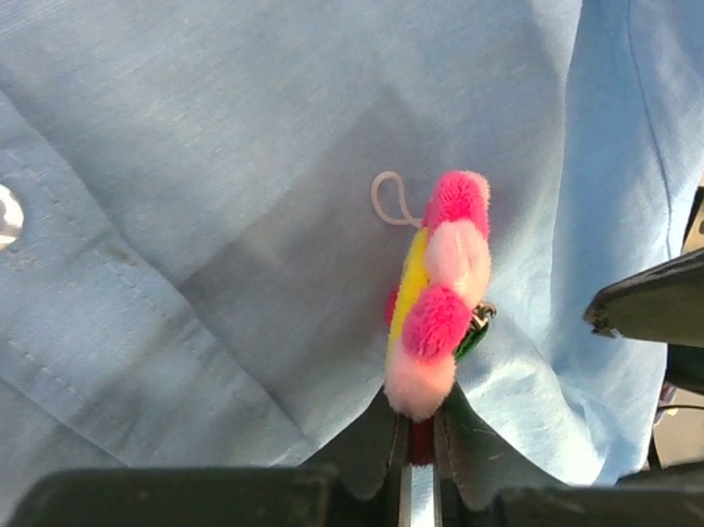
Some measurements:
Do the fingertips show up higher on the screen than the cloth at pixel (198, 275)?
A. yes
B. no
B.
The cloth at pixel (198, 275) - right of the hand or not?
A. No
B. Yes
A.
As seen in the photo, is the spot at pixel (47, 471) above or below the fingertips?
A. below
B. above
A.
